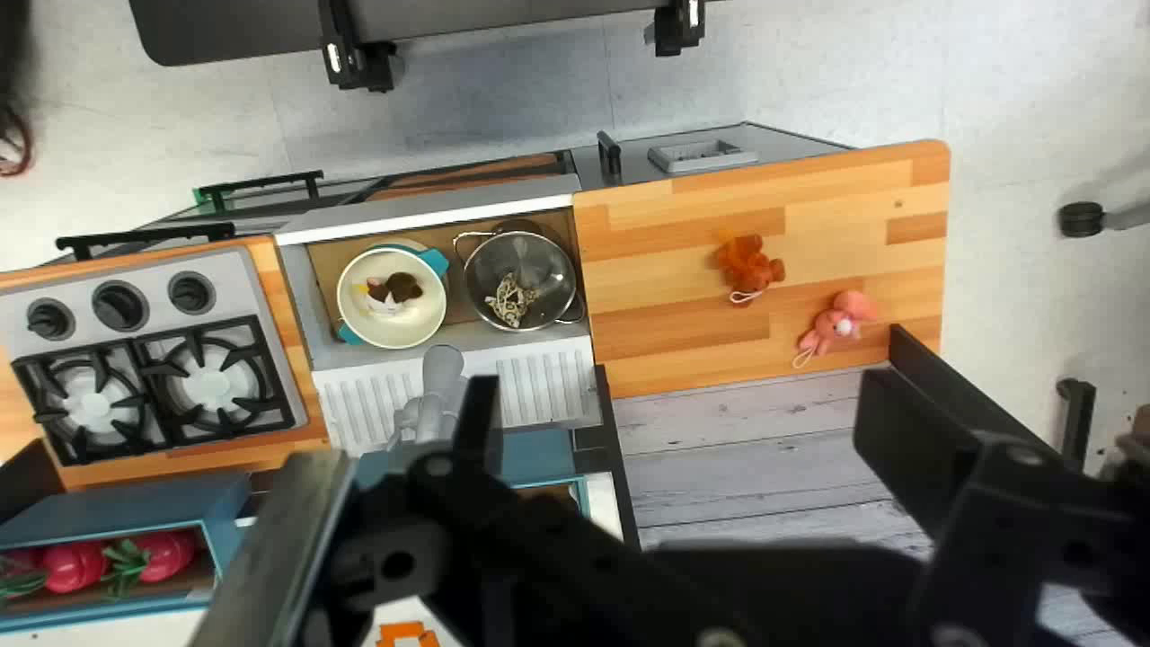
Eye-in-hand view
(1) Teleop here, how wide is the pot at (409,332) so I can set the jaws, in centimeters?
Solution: 12.2 centimeters
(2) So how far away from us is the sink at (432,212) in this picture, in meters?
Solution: 0.722 meters
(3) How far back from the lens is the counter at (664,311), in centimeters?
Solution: 72.2 centimeters
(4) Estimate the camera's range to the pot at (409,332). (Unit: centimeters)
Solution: 78.5 centimeters
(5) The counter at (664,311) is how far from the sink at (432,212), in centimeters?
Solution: 27.6 centimeters
